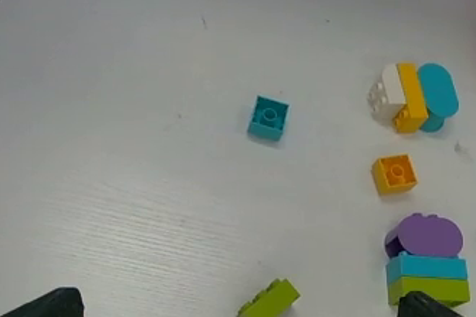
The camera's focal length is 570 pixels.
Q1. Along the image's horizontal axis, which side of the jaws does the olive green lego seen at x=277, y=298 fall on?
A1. right

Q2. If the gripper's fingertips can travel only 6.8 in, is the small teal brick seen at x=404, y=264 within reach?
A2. nope

